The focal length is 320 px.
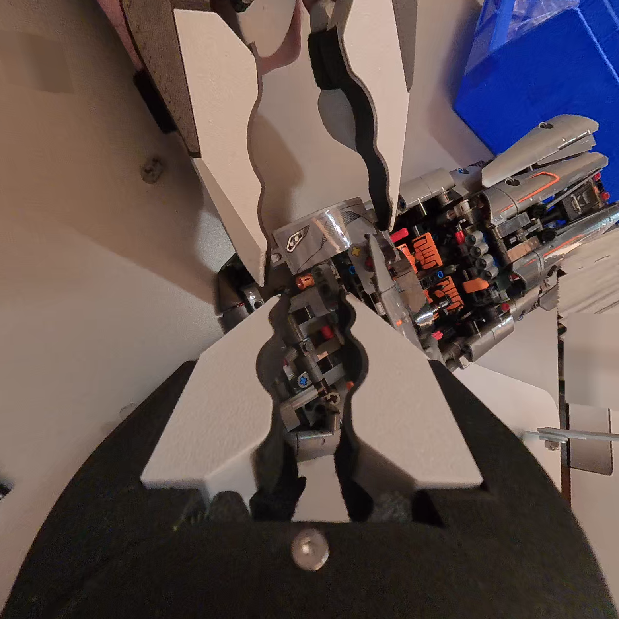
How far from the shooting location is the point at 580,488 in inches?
12.22

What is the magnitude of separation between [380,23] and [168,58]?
82 mm

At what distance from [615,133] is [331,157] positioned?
254 millimetres

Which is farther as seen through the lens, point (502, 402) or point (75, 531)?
point (502, 402)

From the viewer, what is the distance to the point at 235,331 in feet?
0.348

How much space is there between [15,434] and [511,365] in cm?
34.8

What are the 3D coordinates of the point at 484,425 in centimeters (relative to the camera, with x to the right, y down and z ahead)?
(4.1, 2.7, 7.3)

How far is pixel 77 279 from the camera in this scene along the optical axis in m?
0.149

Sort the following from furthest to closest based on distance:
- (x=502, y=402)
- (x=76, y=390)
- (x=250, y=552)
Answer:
(x=502, y=402), (x=76, y=390), (x=250, y=552)

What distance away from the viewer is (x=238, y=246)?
0.149 m

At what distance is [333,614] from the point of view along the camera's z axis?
0.040 m

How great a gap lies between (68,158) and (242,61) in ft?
0.330

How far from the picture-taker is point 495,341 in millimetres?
211

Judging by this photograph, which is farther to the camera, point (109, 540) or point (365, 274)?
point (365, 274)

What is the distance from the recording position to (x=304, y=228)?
0.161 meters

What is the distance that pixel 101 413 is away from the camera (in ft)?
0.466

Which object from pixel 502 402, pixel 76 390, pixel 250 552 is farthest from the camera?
pixel 502 402

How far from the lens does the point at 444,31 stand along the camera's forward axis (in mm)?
343

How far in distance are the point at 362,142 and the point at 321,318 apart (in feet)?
0.288

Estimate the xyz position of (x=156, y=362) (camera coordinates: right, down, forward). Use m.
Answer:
(-0.075, 0.027, 0.157)

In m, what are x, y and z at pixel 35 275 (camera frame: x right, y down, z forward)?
(-0.119, -0.014, 0.142)

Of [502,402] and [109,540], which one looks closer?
[109,540]

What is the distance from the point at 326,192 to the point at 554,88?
219mm
